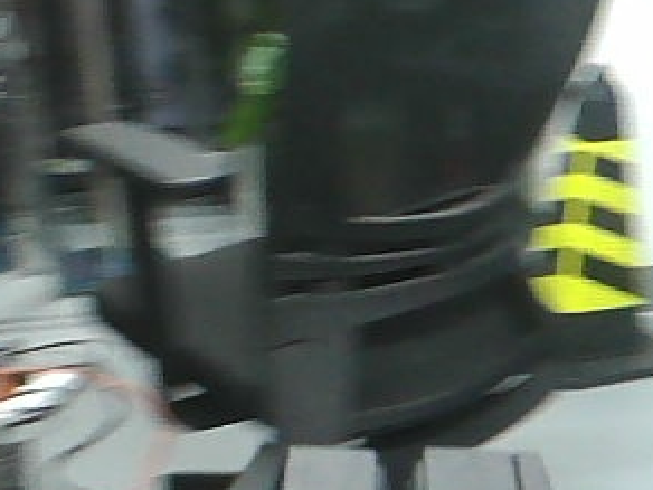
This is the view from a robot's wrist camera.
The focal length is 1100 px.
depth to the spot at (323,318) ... 122 cm
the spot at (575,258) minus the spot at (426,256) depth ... 90 cm
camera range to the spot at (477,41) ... 119 cm
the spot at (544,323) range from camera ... 145 cm
